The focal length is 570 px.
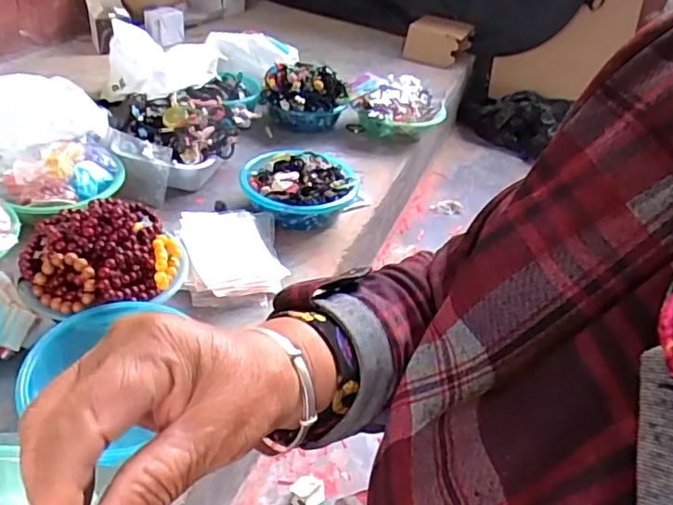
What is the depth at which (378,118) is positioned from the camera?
1.376 m

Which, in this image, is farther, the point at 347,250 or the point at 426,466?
the point at 347,250

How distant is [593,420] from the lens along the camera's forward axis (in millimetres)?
175

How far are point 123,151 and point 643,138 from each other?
1.040 metres

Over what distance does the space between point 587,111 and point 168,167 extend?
946 mm

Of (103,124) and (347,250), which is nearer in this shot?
(347,250)

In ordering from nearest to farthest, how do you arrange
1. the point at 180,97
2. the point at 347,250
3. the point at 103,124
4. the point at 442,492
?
1. the point at 442,492
2. the point at 347,250
3. the point at 180,97
4. the point at 103,124

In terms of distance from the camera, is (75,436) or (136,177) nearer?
(75,436)

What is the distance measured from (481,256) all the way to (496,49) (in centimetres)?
202.4

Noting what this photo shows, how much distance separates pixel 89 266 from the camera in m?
0.727

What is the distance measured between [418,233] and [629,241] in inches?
51.32

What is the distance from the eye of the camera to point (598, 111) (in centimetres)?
23.9

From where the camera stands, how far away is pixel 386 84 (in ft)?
4.724

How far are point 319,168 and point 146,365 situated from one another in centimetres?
92.7

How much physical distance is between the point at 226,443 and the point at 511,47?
2.122m

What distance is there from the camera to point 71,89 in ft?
4.123

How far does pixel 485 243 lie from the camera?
0.788 ft

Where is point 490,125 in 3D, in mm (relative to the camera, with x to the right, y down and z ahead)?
(524, -433, 1971)

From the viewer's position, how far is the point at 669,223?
19.4 centimetres

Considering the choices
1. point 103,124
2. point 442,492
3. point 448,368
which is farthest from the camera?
point 103,124

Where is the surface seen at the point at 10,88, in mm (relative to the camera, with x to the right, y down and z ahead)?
(-700, -353, 1174)

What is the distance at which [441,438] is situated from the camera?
0.758ft

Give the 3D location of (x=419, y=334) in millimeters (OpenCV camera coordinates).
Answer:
(48, 48, 332)
